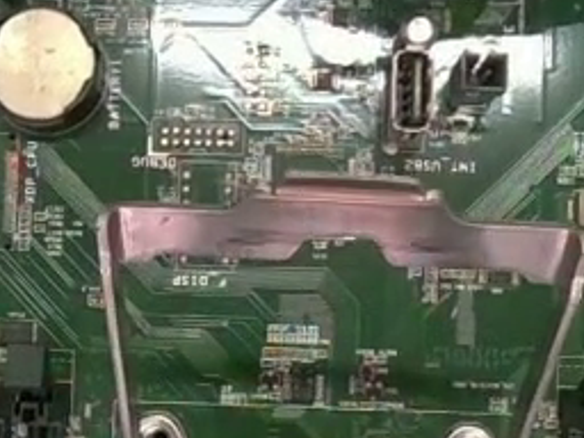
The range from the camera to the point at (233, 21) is 17 cm.
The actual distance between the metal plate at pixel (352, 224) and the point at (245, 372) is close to 3 cm.
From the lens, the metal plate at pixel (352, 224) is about 16 cm away.
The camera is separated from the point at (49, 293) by 16 cm.
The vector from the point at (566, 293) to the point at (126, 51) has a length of 9 cm.
